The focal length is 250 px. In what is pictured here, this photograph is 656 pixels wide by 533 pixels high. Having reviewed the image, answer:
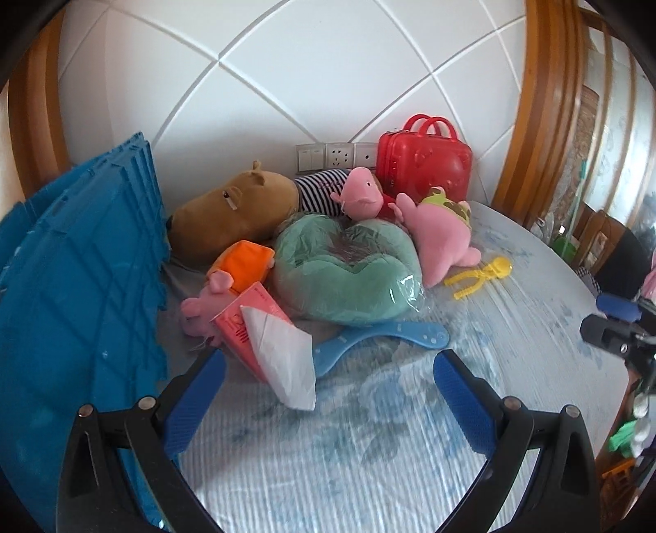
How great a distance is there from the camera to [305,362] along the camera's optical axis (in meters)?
0.321

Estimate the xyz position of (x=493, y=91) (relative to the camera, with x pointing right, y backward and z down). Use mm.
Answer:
(611, -584, -685)

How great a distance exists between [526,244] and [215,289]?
890mm

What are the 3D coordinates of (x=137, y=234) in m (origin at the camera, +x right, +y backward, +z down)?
(-0.251, -0.260, -0.055)

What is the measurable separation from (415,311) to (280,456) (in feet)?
1.081

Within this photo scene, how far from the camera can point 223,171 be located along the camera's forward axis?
22.48 inches

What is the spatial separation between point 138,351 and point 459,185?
0.812 metres

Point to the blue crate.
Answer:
[74, 287]

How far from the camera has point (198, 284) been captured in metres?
0.443

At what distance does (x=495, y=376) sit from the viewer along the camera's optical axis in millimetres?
334

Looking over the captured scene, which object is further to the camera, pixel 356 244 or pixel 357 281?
pixel 356 244

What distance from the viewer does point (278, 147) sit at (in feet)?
1.903

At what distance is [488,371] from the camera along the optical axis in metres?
0.344

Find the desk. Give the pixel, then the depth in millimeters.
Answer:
(369, 451), 265 millimeters

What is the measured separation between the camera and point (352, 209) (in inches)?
19.65

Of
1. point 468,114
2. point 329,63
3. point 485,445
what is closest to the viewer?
point 485,445

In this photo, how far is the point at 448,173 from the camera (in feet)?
1.975

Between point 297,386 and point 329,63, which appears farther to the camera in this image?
point 329,63

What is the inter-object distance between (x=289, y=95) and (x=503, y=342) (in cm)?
71.9
